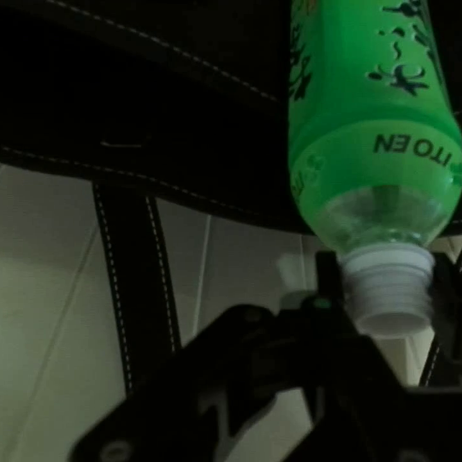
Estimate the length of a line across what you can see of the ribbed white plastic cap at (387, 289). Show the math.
True size ≈ 3.0 cm
Endpoints: (387, 243), (387, 337)
Size in the image = 337 − 243 = 94 px
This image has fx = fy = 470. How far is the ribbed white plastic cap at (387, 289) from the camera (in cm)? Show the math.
Distance = focal length × true size ÷ size in the image = 470 × 3.0 ÷ 94 = 15.0 cm
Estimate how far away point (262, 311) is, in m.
0.122
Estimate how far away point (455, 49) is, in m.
0.235
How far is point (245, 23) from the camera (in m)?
0.223
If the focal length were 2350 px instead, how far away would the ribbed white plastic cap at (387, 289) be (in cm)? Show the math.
Distance = focal length × true size ÷ size in the image = 2350 × 3.0 ÷ 94 = 75.0 cm
